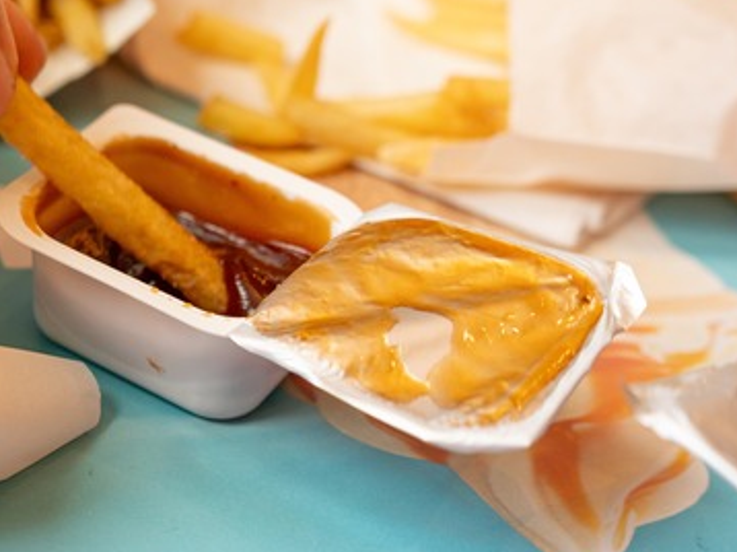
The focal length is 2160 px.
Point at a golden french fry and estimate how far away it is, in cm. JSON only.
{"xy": [112, 198], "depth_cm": 33.5}
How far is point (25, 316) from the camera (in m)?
0.355
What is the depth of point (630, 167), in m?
0.391
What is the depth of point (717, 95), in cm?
39.3
